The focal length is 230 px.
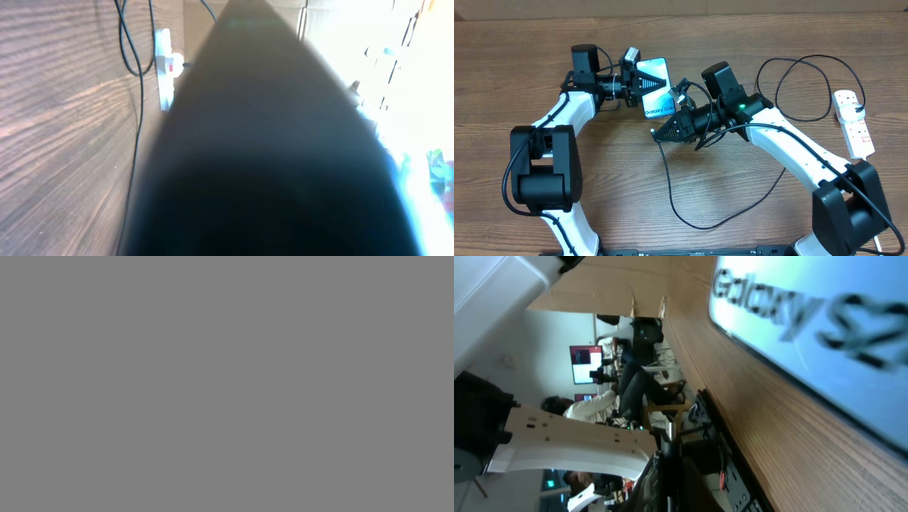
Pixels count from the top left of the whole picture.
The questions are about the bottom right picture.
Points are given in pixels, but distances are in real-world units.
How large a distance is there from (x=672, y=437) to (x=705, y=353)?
436 mm

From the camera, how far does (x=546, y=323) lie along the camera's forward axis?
3.528 m

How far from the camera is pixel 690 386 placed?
1.994 feet

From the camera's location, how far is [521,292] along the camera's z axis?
15.3cm

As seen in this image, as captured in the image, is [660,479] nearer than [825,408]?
Yes

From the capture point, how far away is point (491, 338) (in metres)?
0.173

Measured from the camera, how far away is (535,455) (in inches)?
10.78

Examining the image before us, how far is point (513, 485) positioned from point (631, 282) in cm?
464.7

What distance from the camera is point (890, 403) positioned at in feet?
0.633

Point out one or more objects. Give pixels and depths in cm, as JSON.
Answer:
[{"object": "screen", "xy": [823, 334], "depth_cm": 24.8}]

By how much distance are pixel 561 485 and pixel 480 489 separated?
45.51 inches

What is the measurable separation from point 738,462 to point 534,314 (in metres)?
4.009

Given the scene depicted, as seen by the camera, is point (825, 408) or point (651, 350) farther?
point (651, 350)

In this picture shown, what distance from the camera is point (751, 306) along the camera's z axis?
14.14 inches

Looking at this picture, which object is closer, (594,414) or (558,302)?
(558,302)

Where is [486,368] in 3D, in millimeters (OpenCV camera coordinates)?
(-2984, -232, 3529)

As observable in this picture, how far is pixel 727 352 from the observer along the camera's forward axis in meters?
0.432

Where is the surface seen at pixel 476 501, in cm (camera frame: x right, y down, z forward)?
(-313.3, 183.7, 355.0)
